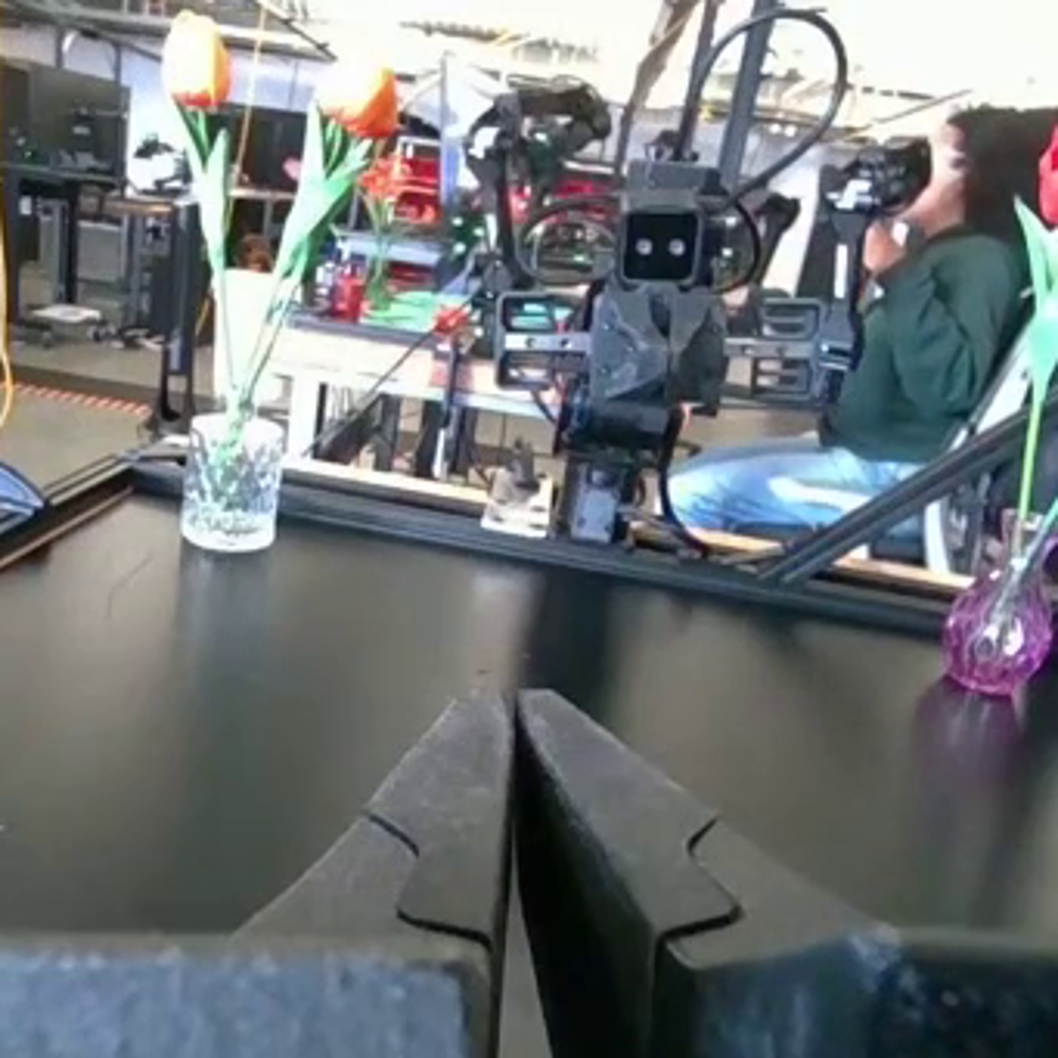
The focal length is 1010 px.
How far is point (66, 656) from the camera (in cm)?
51.3
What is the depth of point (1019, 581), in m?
0.62
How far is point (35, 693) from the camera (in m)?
0.47
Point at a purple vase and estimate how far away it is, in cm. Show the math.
Pixel: (1000, 615)
Opposite edges: (952, 679), (1046, 585)
Size in the image = sqrt((1046 - 952)^2 + (679 - 585)^2) = 133 px
Real size ≈ 8.1 cm
Distance from the camera = focal length * real size / size in the image = 1010 * 8.1 / 133 = 61.5 cm
